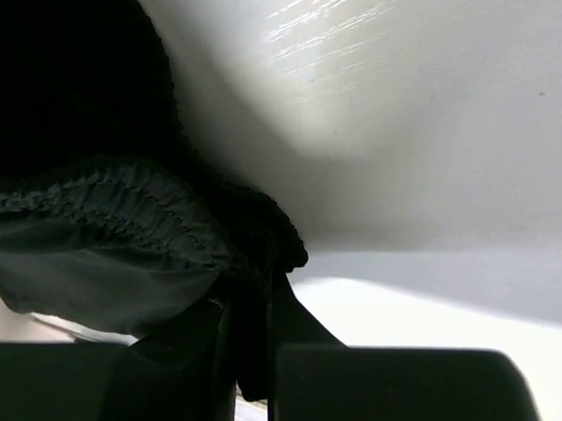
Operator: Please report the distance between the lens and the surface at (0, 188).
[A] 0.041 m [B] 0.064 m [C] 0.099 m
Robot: [C]
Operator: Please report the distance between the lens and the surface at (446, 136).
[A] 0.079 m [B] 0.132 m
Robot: [A]
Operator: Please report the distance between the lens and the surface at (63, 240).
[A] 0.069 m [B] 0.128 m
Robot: [B]
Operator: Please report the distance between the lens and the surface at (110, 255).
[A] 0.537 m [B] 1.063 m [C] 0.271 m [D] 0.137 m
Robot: [D]
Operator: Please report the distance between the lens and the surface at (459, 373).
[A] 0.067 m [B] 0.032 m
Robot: [B]
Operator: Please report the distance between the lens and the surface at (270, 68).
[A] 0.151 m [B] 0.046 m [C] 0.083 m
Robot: [C]
